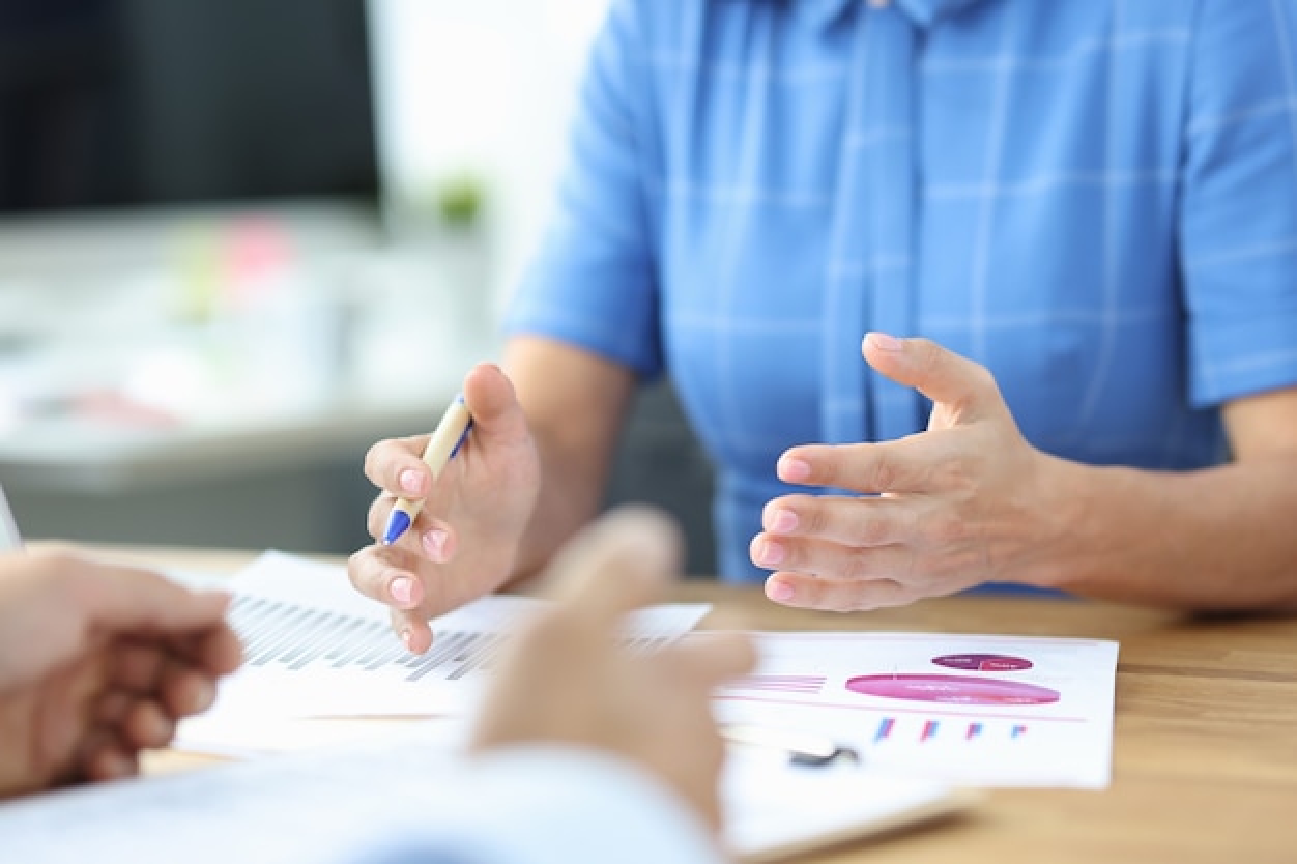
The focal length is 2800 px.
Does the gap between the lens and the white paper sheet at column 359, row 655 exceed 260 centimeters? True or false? false
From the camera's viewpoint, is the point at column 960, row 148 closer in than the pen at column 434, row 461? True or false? false
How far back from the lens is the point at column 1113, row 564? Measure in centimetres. 116.7 centimeters
